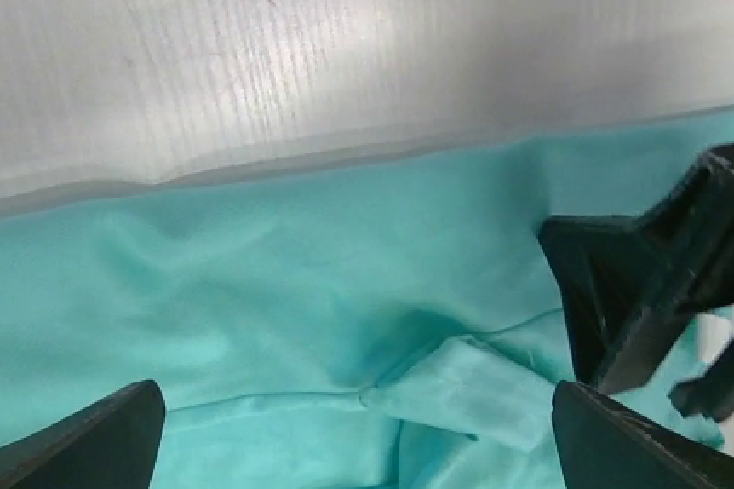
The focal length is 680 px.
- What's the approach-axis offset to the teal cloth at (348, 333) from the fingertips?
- 84 millimetres
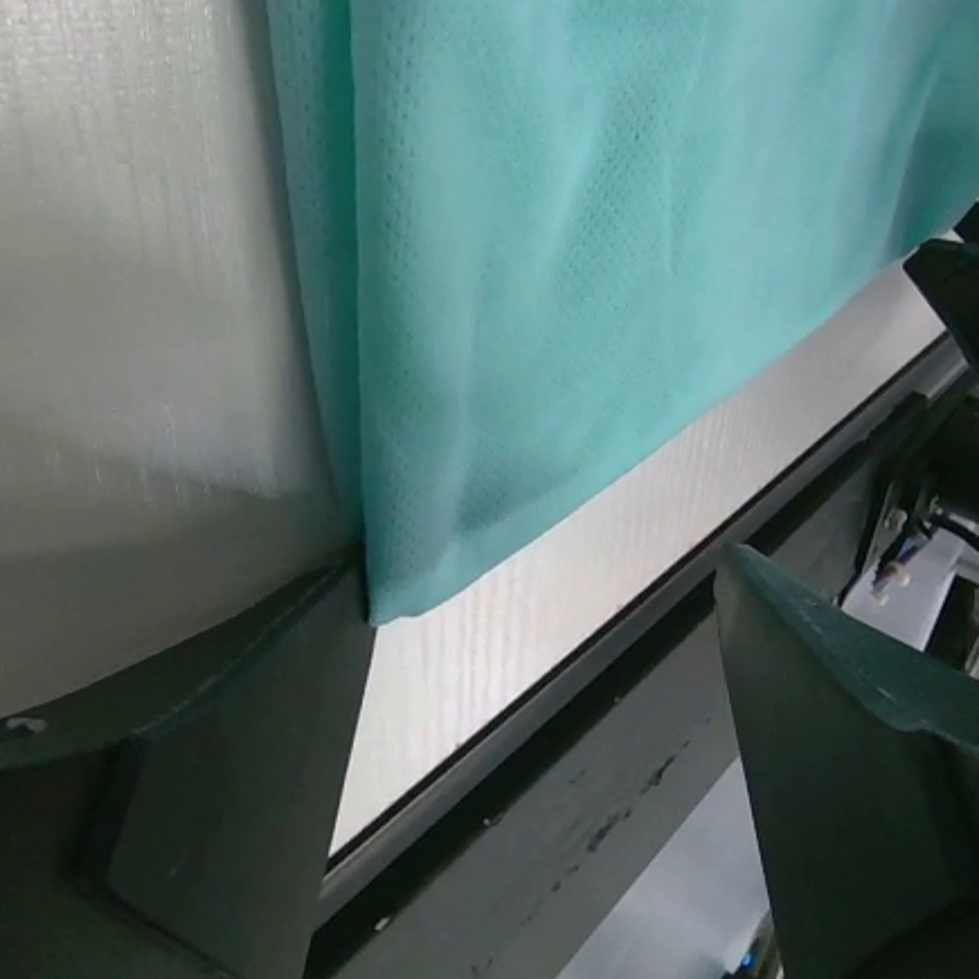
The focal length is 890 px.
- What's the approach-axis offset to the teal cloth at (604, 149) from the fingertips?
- 41 millimetres
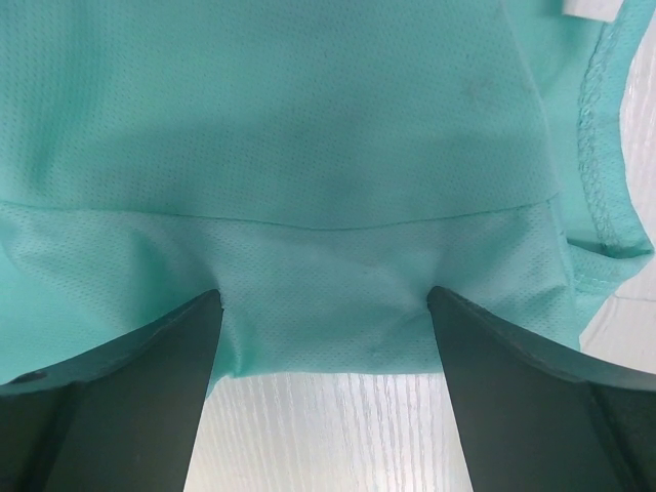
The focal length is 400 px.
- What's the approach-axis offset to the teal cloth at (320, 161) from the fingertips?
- 20 millimetres
